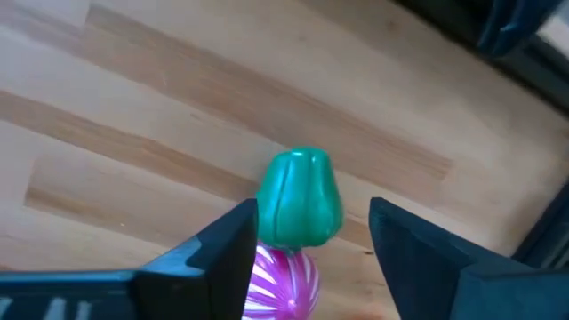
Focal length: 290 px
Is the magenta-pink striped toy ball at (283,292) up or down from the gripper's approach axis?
Down
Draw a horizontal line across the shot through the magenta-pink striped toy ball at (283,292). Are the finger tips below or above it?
Above
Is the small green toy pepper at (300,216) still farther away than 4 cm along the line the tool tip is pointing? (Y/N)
N
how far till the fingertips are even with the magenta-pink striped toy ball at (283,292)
22 mm
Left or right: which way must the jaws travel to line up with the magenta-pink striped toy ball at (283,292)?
Left
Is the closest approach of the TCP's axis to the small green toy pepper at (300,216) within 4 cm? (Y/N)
Y
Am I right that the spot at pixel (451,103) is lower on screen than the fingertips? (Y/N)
N
